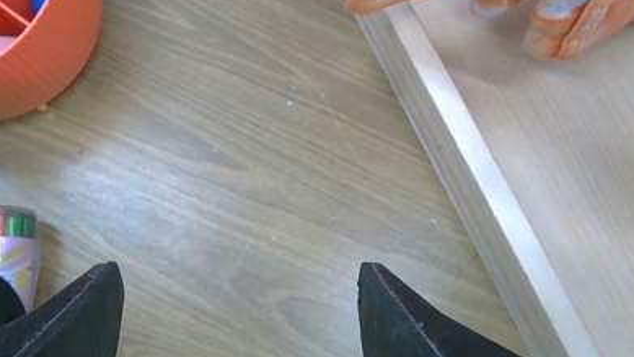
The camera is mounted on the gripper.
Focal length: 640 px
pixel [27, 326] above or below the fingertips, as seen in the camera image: below
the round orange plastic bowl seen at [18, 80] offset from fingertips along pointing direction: 20.1 centimetres
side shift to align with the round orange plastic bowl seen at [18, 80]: 13.1 centimetres to the left
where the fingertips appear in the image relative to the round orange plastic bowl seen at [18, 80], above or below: below
